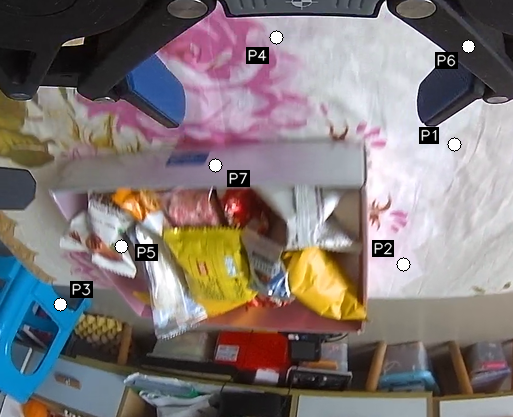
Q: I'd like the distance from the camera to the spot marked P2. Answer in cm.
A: about 34.9cm
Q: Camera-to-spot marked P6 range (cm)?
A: about 6.7cm
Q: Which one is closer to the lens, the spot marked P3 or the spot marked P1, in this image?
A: the spot marked P1
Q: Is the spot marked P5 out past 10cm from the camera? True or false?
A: true
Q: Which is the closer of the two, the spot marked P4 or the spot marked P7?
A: the spot marked P4
